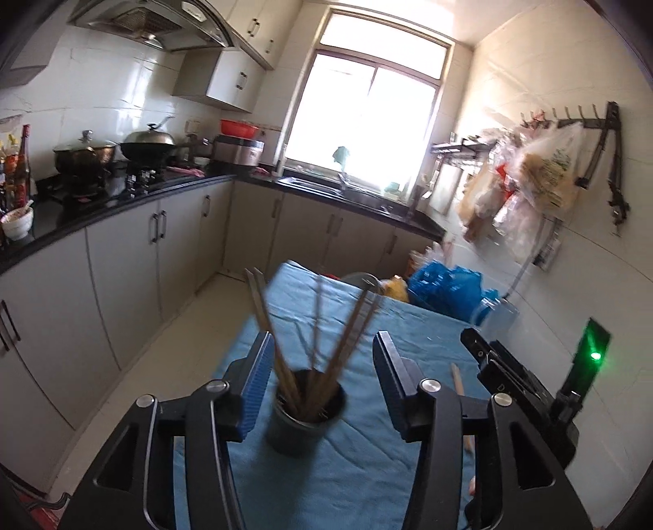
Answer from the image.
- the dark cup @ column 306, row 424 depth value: 0.7 feet
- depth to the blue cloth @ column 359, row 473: 0.8 feet
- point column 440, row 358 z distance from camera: 1.7 feet
